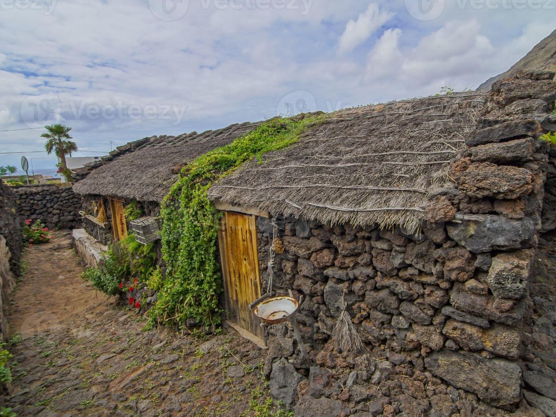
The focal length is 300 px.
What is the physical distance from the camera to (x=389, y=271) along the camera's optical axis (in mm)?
3060

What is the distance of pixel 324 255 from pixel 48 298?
7337mm

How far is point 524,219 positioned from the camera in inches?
92.1

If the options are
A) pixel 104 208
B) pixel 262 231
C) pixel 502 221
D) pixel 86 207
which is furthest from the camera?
pixel 86 207

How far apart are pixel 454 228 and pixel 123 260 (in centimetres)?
706

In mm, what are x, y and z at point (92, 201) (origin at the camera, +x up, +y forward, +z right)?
(273, 11193, -6688)

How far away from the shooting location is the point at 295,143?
5.89 m

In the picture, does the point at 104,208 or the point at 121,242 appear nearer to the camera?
the point at 121,242

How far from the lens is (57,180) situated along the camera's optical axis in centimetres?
2391

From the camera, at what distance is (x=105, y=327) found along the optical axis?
593cm

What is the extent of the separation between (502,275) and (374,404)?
1.68m

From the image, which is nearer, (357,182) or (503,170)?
(503,170)

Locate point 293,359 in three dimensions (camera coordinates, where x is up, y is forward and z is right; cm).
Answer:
(-188, 375, 20)

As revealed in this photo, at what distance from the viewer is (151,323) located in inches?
221

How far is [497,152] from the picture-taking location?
257 centimetres

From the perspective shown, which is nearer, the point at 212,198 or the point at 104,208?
the point at 212,198

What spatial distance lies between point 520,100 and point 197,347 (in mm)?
5466

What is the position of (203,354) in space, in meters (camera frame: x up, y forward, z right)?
(-2.26, 4.73, -1.15)

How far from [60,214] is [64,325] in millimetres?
11147

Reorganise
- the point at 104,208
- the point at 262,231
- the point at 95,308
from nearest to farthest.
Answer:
the point at 262,231 → the point at 95,308 → the point at 104,208

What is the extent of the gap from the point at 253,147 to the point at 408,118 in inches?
121

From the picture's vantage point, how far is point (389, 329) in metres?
3.14

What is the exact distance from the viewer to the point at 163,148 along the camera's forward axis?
10730 mm
